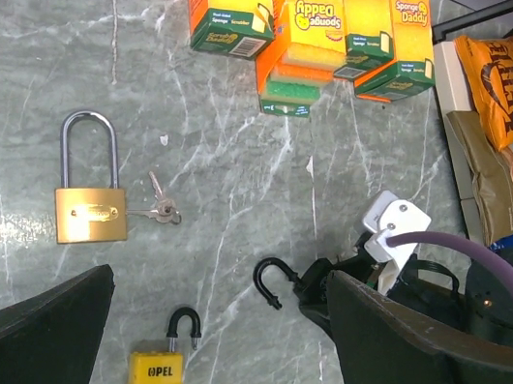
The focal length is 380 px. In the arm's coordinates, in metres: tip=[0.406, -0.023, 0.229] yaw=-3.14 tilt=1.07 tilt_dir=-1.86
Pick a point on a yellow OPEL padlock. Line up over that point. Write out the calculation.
Yellow OPEL padlock: pixel (158, 369)
Where the gripper would land: (118, 275)
Gap right in the image ≈ 0.033 m
Gap up in the image ≈ -0.080 m
Image right, in the arm's axes = (cos(yaw), sin(yaw)) = (cos(-3.14), sin(-3.14)) = (-1.000, -0.002)
Image up, in the arm's axes = (-sin(yaw), cos(yaw)) = (0.002, -1.000)
Move = gap right × image right + gap up × image up = 0.033 × (-1.000, -0.002) + (-0.080) × (0.002, -1.000) = (-0.033, 0.080) m
Goal = tip + move = (0.406, -0.023) + (-0.033, 0.080) = (0.373, 0.057) m
Length of the move = √((-0.033)² + 0.080²) = 0.087 m
Lined up before moving (within 0.02 m)? 0.087 ≥ 0.02, so no
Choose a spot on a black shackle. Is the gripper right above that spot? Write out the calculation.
Black shackle: pixel (258, 272)
Where the gripper would land: (118, 275)
Gap right in the image ≈ 0.144 m
Gap up in the image ≈ 0.005 m
Image right, in the arm's axes = (cos(yaw), sin(yaw)) = (cos(-3.14), sin(-3.14)) = (-1.000, -0.002)
Image up, in the arm's axes = (-sin(yaw), cos(yaw)) = (0.002, -1.000)
Move = gap right × image right + gap up × image up = 0.144 × (-1.000, -0.002) + 0.005 × (0.002, -1.000) = (-0.144, -0.005) m
Goal = tip + move = (0.406, -0.023) + (-0.144, -0.005) = (0.262, -0.028) m
Length of the move = √((-0.144)² + (-0.005)²) = 0.144 m
Lined up (within 0.02 m)? 0.144 ≥ 0.02, so no
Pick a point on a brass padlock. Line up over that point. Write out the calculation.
Brass padlock: pixel (92, 210)
Where the gripper would land: (118, 275)
Gap right in the image ≈ -0.027 m
Gap up in the image ≈ 0.053 m
Image right, in the arm's axes = (cos(yaw), sin(yaw)) = (cos(-3.14), sin(-3.14)) = (-1.000, -0.002)
Image up, in the arm's axes = (-sin(yaw), cos(yaw)) = (0.002, -1.000)
Move = gap right × image right + gap up × image up = -0.027 × (-1.000, -0.002) + 0.053 × (0.002, -1.000) = (0.027, -0.053) m
Goal = tip + move = (0.406, -0.023) + (0.027, -0.053) = (0.433, -0.076) m
Length of the move = √(0.027² + (-0.053)²) = 0.059 m
Lined up before moving (within 0.02 m)? 0.059 ≥ 0.02, so no
